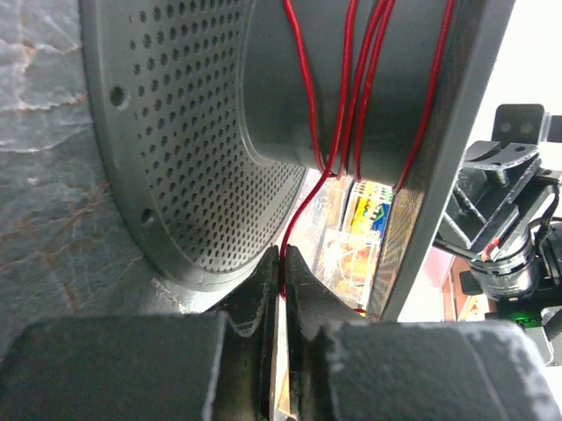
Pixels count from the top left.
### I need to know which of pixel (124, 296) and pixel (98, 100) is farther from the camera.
pixel (124, 296)

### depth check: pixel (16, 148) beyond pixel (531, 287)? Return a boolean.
false

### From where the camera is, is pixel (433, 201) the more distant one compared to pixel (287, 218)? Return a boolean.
false

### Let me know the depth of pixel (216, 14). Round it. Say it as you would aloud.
ten centimetres

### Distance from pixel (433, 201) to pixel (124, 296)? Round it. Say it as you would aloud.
eight centimetres

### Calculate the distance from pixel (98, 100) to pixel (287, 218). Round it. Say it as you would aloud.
seventeen centimetres

